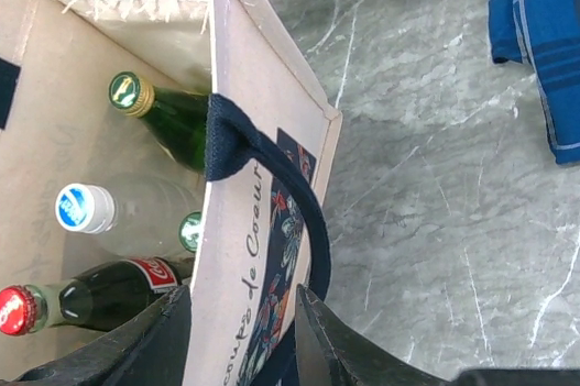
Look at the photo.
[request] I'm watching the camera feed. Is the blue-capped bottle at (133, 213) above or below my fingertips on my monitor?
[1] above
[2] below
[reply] [1] above
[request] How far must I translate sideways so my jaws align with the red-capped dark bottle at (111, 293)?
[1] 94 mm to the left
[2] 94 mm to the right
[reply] [1] 94 mm to the left
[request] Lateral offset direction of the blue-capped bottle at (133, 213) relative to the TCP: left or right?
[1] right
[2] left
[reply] [2] left
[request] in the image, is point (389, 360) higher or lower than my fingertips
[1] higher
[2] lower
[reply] [2] lower
